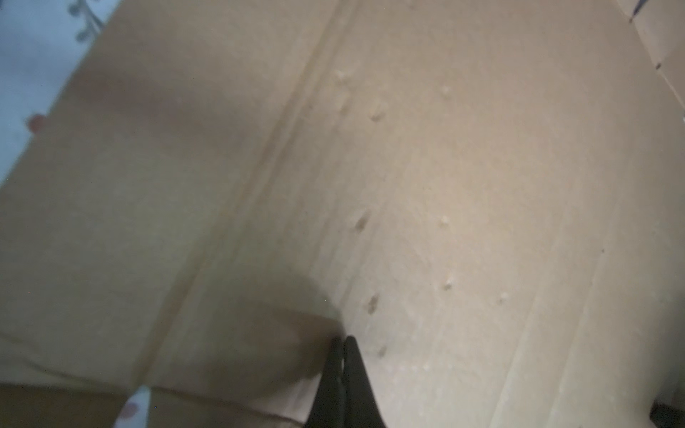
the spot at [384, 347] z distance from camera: 10.6 centimetres.
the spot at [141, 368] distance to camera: 7.7 centimetres.
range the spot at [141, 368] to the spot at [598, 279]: 24.5 centimetres.
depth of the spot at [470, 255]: 11.9 centimetres.
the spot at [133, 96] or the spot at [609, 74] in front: The spot at [133, 96].
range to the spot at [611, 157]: 15.9 centimetres.
